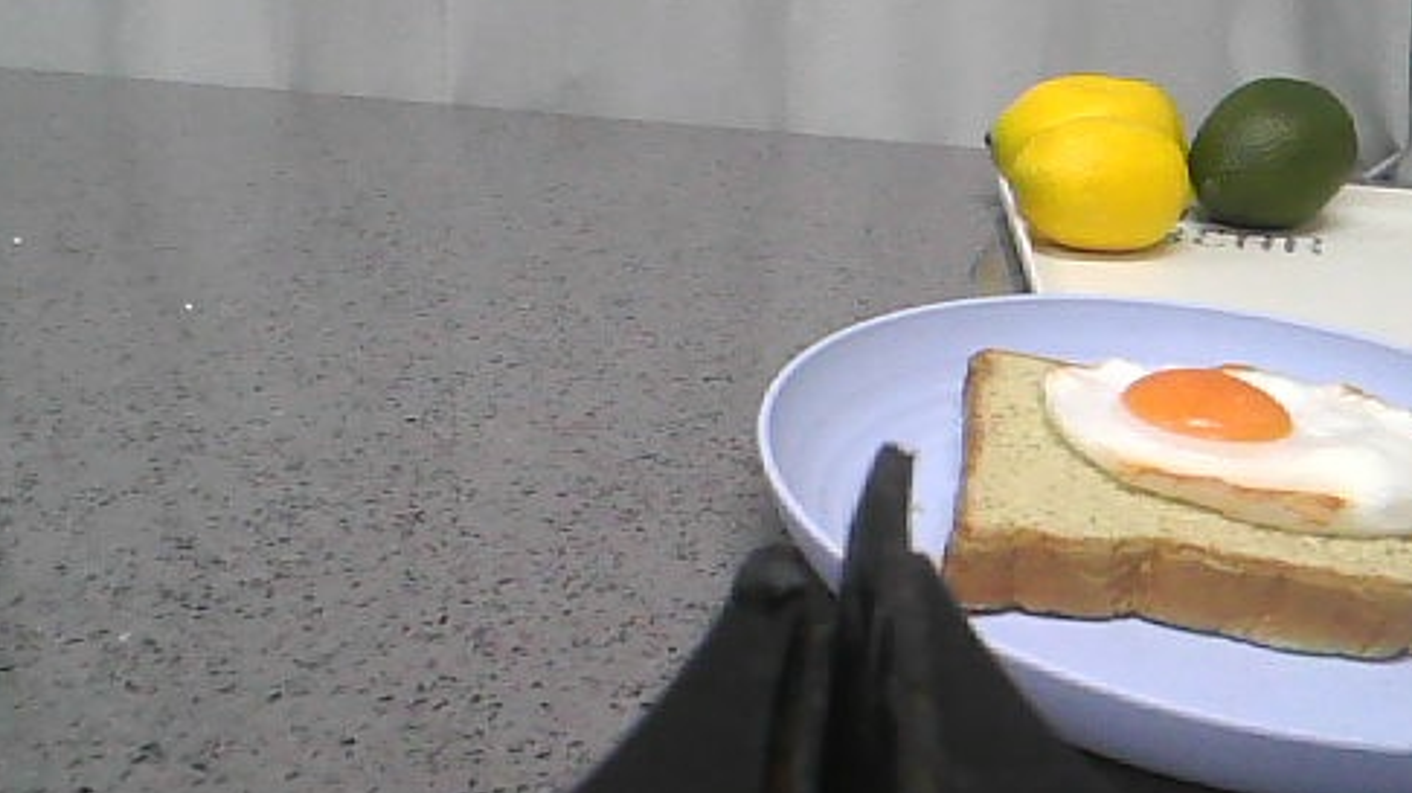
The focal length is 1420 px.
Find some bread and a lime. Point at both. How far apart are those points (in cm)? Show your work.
Bread: at (1047, 538), depth ~ 30.4 cm
Lime: at (1273, 152), depth ~ 62.2 cm
Offset in the image plane ~ 18.6 cm
Depth offset = 62.2 - 30.4 = 31.8 cm
Total distance = sqrt(offset in the image plane**2 + depth offset**2) = sqrt(18.6**2 + 31.8**2) = 36.8 cm
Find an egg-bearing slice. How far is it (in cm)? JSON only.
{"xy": [1262, 448], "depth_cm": 32.9}
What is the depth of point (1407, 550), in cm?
30.9
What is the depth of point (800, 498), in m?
0.322
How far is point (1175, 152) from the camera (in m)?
0.590
